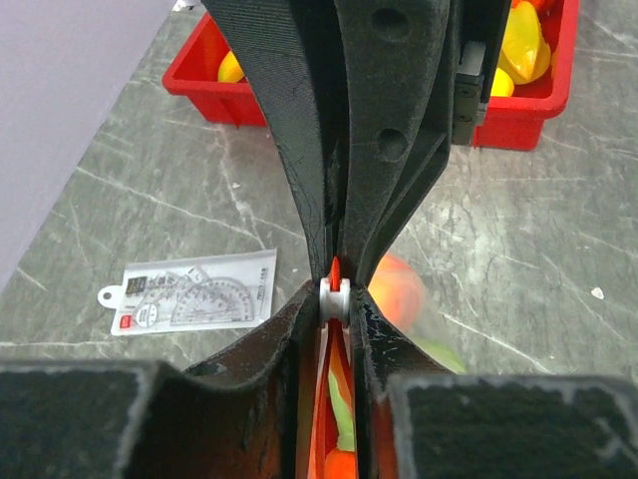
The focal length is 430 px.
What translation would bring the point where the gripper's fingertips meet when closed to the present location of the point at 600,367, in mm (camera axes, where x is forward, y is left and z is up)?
(166, -213, -81)

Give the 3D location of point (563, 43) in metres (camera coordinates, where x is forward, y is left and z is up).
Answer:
(0.376, -0.225, 0.180)

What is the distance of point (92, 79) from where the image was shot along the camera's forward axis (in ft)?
2.038

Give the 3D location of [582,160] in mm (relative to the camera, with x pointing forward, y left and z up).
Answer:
(401, -259, 78)

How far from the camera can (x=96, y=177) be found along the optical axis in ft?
1.917

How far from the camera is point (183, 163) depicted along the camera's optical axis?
0.552 meters

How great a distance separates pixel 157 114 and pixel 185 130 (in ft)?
0.218

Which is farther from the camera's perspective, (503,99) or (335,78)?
(503,99)

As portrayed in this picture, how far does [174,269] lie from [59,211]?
0.213 metres

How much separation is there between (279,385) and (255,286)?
0.366m

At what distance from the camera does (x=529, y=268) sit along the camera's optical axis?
1.204 ft

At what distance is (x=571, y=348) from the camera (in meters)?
0.327

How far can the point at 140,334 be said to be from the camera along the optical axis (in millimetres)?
446

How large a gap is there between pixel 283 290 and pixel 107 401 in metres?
0.395

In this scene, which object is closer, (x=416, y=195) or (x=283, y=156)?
(x=283, y=156)

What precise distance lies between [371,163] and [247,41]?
4.2 centimetres

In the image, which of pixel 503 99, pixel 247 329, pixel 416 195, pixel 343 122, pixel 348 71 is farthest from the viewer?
pixel 247 329

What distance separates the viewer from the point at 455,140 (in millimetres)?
157

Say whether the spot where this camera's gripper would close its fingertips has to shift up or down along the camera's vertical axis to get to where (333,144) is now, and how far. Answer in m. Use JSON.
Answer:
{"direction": "up", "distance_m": 0.045}

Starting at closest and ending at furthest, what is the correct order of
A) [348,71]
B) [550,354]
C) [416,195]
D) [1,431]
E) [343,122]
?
[1,431], [348,71], [343,122], [416,195], [550,354]

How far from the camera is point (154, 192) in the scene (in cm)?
54.1

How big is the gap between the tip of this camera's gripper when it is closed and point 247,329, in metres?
0.285

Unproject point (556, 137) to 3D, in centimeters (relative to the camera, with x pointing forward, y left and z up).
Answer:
(42.1, -24.4, 10.5)

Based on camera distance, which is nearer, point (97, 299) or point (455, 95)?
point (455, 95)

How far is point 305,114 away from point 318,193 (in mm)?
25

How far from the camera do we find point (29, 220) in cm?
56.0

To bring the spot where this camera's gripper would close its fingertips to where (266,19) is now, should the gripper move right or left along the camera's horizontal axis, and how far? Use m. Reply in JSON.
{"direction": "left", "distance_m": 0.017}
